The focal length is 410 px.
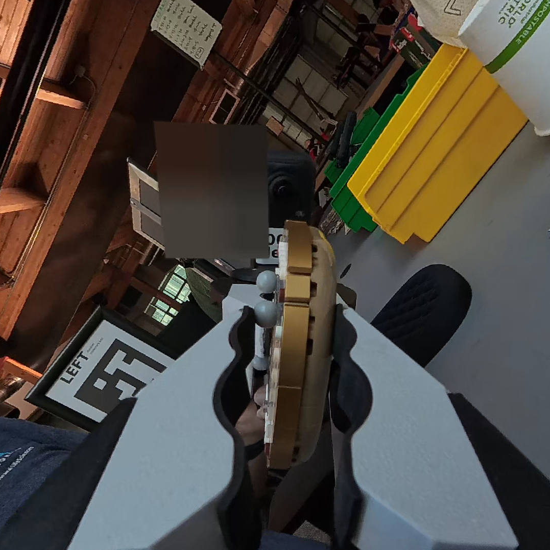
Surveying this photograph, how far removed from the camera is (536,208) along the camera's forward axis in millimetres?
333

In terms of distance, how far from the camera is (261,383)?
210 millimetres

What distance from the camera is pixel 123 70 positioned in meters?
5.120

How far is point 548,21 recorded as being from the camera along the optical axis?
12.58 inches

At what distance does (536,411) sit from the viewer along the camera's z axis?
0.202 meters

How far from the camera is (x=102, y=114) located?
206.25 inches

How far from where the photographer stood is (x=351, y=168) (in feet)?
3.297
